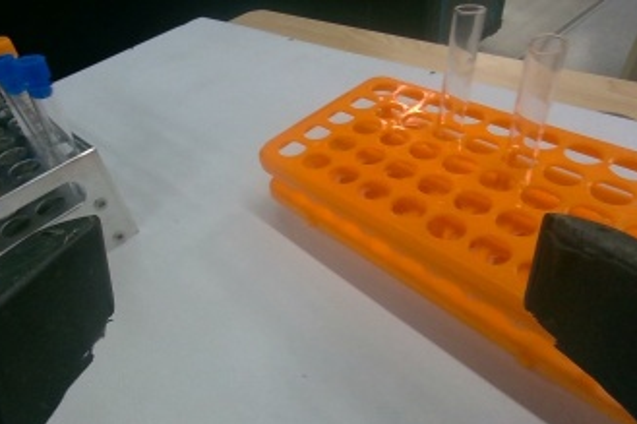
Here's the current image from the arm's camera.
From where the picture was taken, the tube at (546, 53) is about 17.6 centimetres away.
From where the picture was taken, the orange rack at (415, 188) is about 22.3 centimetres away.
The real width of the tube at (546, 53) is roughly 1.5 centimetres.
